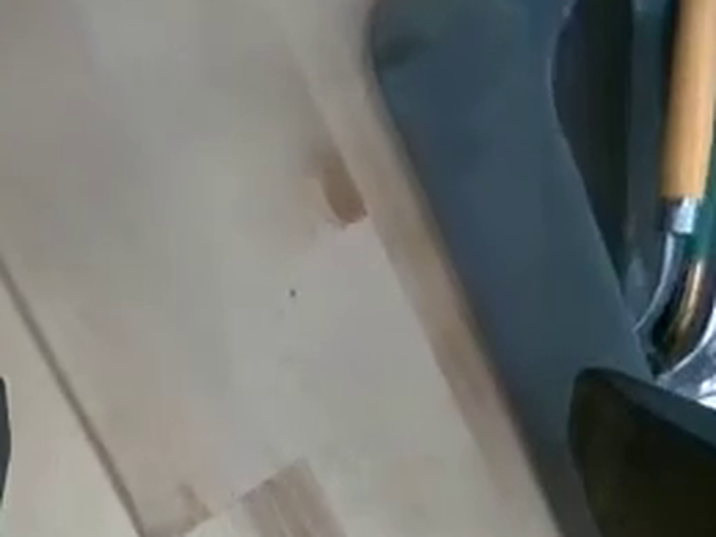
Question: distance camera the point at (199, 497)
Round it.
Answer: 21 cm from the camera.

Question: What's the depth to the point at (224, 307)? Round it.
Answer: I'd say 21 cm.

Question: If I'm looking through this camera, how far away is the point at (656, 188)? Round it.
Answer: 25 cm.

Question: I want to know how far the point at (56, 345) is from the camera. Round it.
Answer: Looks like 19 cm.

Question: i need the depth for the point at (97, 243)
Round it.
Answer: About 20 cm from the camera.

Question: Along the viewing direction, how far away is the point at (213, 147)? Round it.
Answer: Roughly 21 cm.

Question: Could you tell me how far apart the point at (20, 373) and the point at (224, 307) really are? Round it.
Answer: About 5 cm apart.

